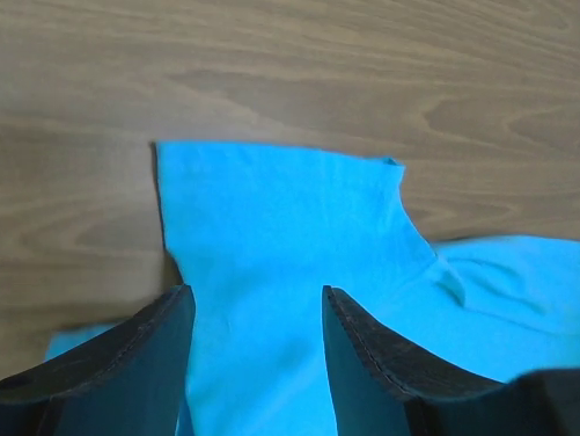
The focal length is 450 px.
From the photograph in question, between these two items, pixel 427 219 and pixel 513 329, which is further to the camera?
pixel 513 329

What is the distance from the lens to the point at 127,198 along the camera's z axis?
0.215 meters

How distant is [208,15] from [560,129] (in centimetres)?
37.3

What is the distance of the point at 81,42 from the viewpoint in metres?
0.198

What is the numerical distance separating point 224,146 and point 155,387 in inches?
6.28

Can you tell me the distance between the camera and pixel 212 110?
0.237 meters

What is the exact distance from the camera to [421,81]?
1.072 ft

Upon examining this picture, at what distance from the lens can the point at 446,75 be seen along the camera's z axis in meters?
0.341

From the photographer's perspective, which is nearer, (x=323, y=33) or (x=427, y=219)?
(x=323, y=33)

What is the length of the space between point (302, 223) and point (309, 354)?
0.078 m

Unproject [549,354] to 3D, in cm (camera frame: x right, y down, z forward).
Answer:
(27.8, 14.6, 48.3)

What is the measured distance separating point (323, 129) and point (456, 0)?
156mm

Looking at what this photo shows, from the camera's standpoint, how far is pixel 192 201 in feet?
0.764

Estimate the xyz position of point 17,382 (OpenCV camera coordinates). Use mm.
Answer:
(-44, 27, 70)

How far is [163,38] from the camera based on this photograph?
0.717 feet

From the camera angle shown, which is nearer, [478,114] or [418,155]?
[418,155]

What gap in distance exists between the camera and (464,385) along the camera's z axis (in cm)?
6.8

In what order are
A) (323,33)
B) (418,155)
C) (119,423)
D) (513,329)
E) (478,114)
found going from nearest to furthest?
(119,423) < (323,33) < (418,155) < (478,114) < (513,329)

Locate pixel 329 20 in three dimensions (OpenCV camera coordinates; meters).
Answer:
(0.023, -0.116, 0.275)

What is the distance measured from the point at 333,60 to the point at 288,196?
0.287ft

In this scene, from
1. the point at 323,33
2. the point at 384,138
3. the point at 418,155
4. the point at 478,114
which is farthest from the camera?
the point at 478,114

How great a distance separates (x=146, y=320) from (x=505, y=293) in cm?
37.1

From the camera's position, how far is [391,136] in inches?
12.37
